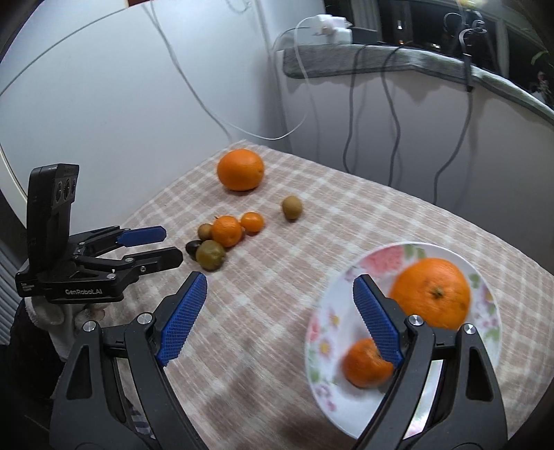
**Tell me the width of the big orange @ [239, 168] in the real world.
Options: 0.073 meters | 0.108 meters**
0.073 meters

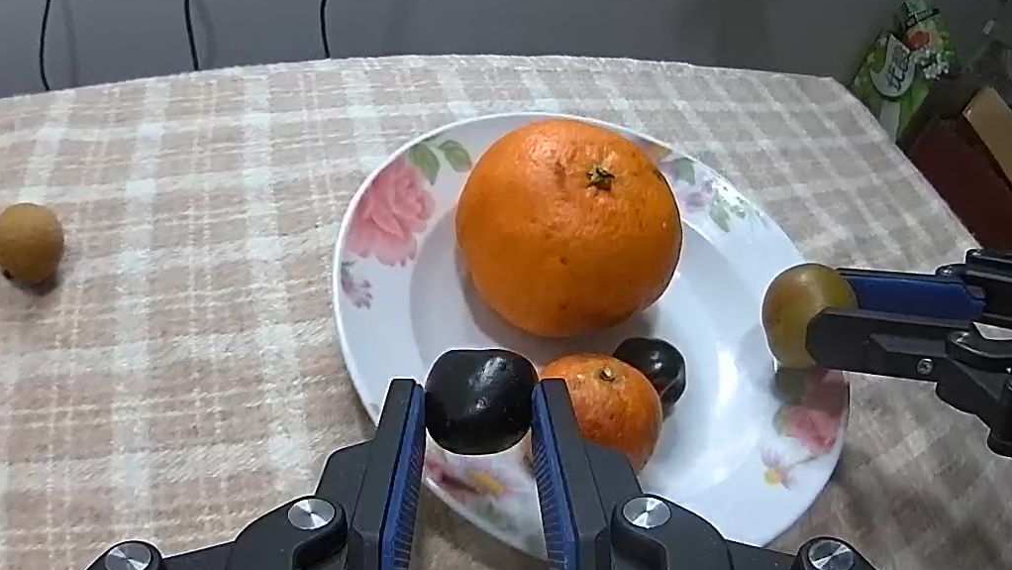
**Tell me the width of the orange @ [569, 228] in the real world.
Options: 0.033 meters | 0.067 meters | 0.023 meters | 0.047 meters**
0.067 meters

